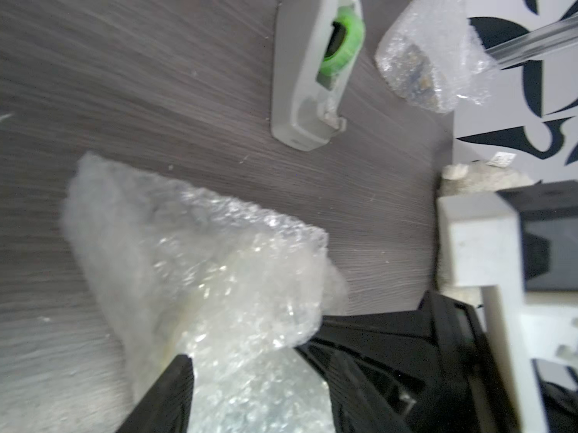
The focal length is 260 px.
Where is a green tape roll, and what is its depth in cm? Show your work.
Position in the image: (348, 34)
Edges: (331, 39), (360, 47)
Apparent span = sqrt((360 - 331)^2 + (47 - 39)^2) = 30 px
Physical span ≈ 2.3 cm
Depth = focal length * physical span / apparent span = 260 * 2.3 / 30 = 19.9 cm
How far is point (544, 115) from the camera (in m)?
0.50
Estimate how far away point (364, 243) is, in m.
0.32
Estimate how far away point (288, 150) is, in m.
0.23
